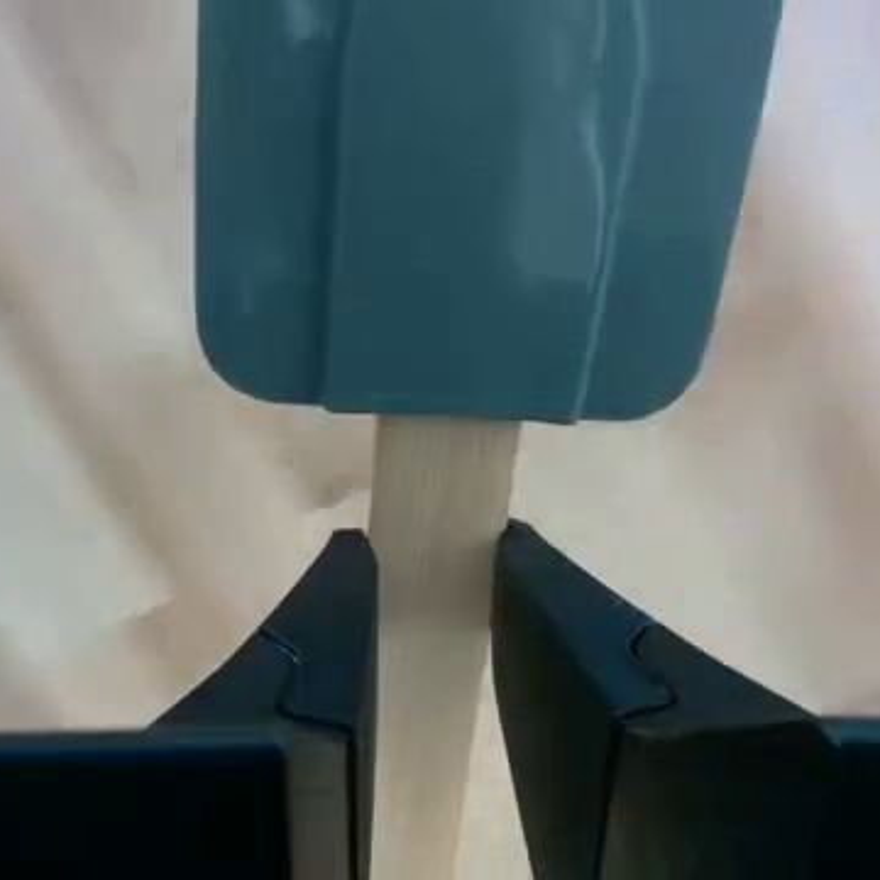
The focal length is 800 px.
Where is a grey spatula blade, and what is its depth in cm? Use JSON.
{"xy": [477, 155], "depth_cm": 8.4}
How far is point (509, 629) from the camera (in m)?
0.088
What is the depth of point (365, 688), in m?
0.066
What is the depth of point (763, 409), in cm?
20.7
